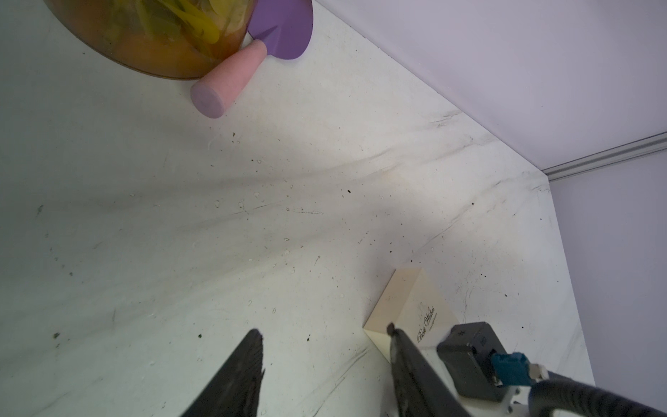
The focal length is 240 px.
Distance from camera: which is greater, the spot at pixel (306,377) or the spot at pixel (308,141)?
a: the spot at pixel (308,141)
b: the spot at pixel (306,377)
a: the spot at pixel (308,141)

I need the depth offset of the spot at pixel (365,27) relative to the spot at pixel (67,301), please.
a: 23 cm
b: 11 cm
a: 23 cm

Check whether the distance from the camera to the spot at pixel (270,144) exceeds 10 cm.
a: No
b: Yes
b: Yes

